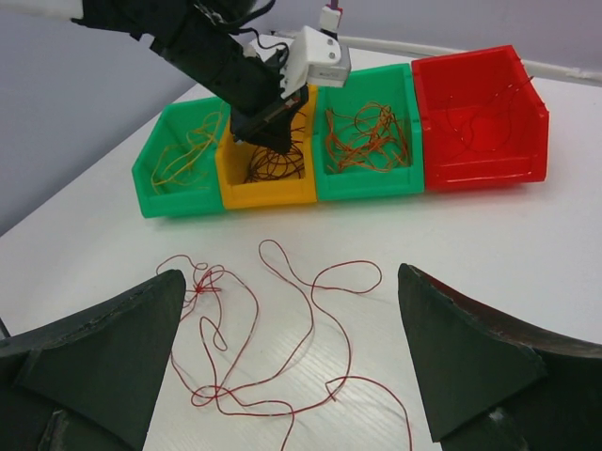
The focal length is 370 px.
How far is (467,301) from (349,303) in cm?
27.5

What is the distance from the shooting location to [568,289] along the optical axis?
1.074 feet

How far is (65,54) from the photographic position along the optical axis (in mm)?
584

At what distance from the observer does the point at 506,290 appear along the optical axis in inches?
13.44

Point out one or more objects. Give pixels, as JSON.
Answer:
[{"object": "red bin", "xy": [479, 159]}, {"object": "red wire", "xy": [203, 287]}]

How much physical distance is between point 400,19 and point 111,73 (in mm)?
512

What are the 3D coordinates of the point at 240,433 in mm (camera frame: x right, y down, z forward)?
(-55, 180, 322)

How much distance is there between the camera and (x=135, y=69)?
0.673 meters

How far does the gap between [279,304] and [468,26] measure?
51.7cm

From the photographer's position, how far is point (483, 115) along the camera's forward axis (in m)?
0.484

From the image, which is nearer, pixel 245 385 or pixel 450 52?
pixel 245 385

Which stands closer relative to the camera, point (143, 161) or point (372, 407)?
point (372, 407)

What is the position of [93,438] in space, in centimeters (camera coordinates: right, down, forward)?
(-4.8, 4.9, 8.5)

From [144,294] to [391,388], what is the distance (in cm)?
26.4

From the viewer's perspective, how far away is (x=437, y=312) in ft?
0.346

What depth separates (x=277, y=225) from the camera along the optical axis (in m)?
0.462

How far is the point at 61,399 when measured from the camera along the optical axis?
0.074 metres

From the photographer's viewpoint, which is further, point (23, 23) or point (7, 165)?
point (7, 165)
